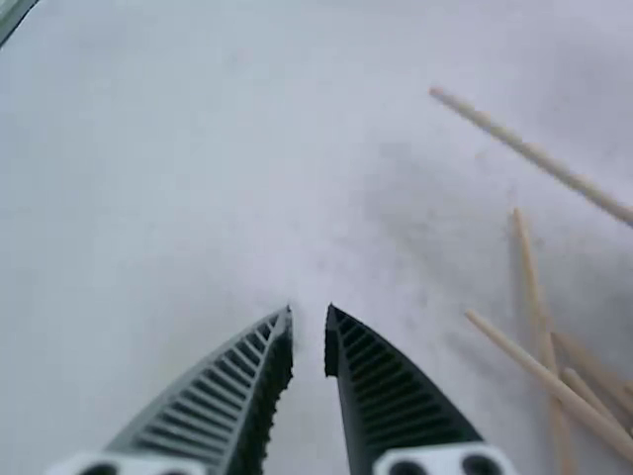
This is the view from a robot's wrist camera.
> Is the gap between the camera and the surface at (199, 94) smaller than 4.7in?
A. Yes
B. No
B.
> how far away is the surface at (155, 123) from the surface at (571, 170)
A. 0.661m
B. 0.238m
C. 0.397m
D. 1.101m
B.
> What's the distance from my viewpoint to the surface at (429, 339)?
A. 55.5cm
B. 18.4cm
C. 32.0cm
B.
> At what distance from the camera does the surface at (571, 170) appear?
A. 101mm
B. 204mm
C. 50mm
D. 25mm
B.
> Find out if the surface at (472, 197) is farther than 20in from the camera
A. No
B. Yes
A.
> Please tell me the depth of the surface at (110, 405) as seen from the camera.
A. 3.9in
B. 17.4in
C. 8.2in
C.
